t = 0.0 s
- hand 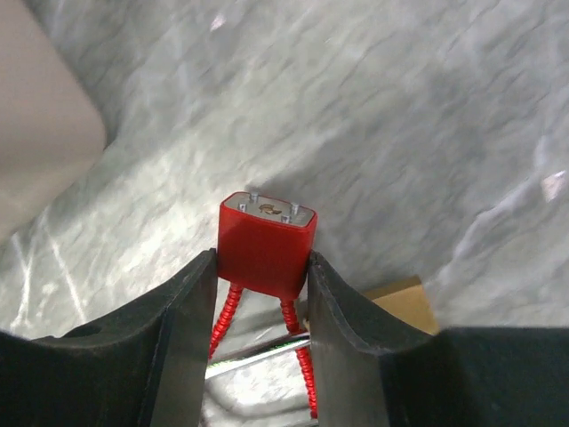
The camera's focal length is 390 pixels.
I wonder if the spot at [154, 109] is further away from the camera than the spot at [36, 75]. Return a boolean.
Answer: true
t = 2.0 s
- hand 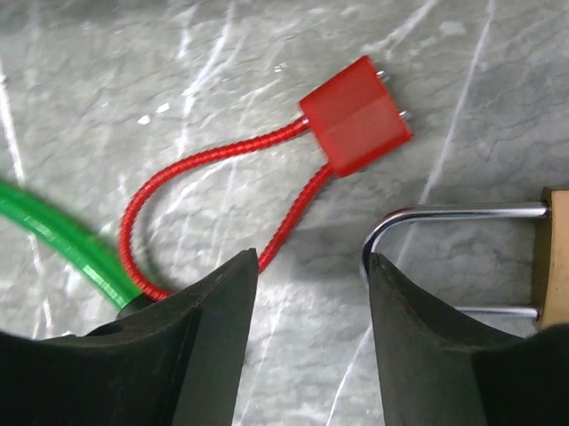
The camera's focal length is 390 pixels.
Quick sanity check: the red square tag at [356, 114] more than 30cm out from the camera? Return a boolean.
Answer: false
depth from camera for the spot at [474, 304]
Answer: about 15.4cm
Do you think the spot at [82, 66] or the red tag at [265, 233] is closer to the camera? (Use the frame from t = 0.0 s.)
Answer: the red tag at [265, 233]
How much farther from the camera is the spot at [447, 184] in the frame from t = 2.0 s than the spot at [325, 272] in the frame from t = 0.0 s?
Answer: 3.0cm
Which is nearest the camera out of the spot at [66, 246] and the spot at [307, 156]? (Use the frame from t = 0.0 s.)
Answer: the spot at [307, 156]
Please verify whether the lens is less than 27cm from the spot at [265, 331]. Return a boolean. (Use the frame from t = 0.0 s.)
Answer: true
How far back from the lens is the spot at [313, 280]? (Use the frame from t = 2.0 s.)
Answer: about 17.1cm
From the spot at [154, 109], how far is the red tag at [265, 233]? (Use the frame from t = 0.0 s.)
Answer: about 6.9cm
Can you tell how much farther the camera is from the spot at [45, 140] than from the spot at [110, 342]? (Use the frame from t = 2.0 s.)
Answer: about 12.6cm
